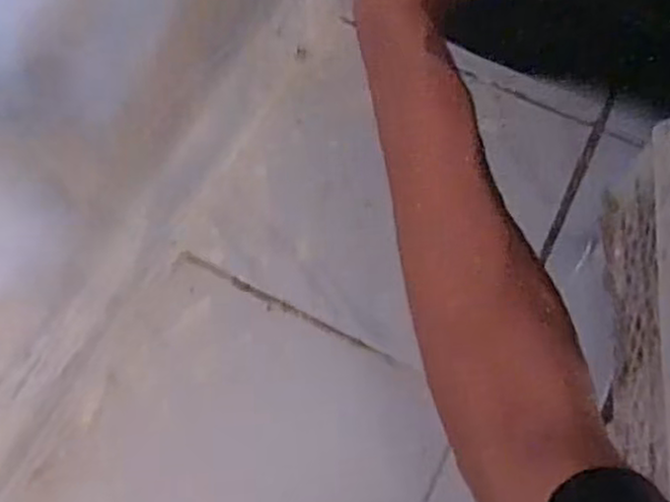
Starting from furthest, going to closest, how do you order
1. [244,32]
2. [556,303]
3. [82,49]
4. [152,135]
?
1. [244,32]
2. [152,135]
3. [82,49]
4. [556,303]

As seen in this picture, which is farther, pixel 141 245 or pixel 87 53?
pixel 141 245

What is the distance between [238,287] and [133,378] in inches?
4.37

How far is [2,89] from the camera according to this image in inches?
15.34

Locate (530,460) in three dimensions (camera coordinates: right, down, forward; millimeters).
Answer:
(93, 98, 357)

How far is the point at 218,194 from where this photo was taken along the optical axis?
67.2 cm

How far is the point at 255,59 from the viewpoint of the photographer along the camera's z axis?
650 mm

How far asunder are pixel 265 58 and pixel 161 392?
303 millimetres

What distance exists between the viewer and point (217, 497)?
23.92 inches

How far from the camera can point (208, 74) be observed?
58.7cm

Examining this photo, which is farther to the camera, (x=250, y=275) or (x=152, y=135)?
(x=250, y=275)

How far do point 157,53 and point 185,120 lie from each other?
0.271ft

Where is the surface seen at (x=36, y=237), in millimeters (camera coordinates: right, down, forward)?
(-189, -10, 480)

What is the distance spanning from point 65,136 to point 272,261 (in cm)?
23.8

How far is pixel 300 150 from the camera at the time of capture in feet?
2.24

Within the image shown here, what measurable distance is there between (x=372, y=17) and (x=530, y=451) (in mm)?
246

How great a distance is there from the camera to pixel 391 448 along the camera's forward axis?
1.972 feet

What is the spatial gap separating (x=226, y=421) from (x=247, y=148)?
242mm

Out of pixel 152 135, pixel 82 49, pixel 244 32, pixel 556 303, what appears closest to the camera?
pixel 556 303

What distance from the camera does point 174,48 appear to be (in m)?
0.53

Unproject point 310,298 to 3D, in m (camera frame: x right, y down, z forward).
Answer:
(-0.021, 0.039, 0.643)

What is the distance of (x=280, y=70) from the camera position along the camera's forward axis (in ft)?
2.30

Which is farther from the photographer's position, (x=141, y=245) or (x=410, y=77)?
(x=141, y=245)
